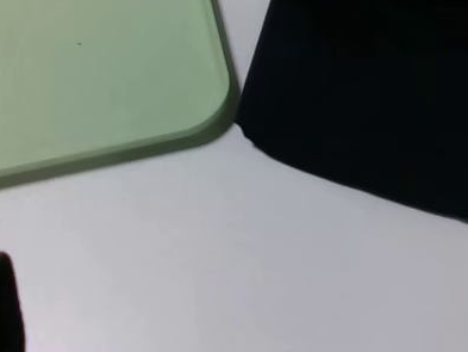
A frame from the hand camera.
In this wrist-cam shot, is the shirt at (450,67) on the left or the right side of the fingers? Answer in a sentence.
In the photo, the shirt at (450,67) is found to the right of the gripper.
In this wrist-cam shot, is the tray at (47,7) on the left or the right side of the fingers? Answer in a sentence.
In the photo, the tray at (47,7) is found to the left of the gripper.
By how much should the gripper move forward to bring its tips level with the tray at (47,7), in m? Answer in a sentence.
The approach-axis offset between the TCP and the tray at (47,7) is 0.325 m.
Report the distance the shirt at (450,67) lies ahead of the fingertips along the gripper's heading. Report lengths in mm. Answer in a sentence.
Measured along the approach axis, the fingertips are short of the shirt at (450,67) by 294 mm.
